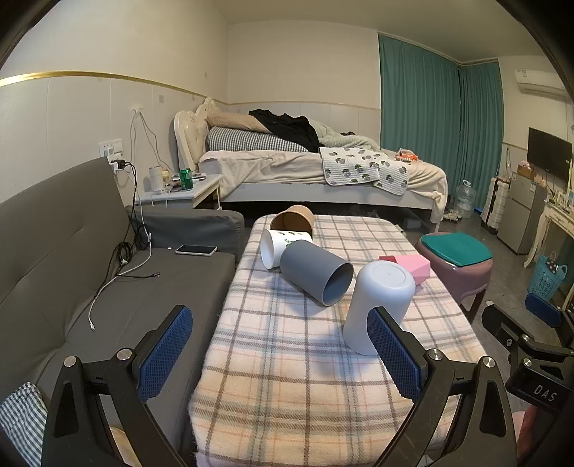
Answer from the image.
Find the depth of the surface at (148, 267). In metres, please. -> 0.74
Tell me the distance between the surface at (316, 162) and the surface at (410, 186). In metres, please. -> 0.74
what is distance of the surface at (100, 195) to the camera
In metres, please. -> 0.64
Distance between the surface at (427, 106) and the surface at (231, 257) please
In metres, please. -> 3.52
From where this photo was taken, how far away is the surface at (231, 257), in metres? -> 0.83
Find the distance between the surface at (407, 93) and the camera. In metres, please. -> 2.21
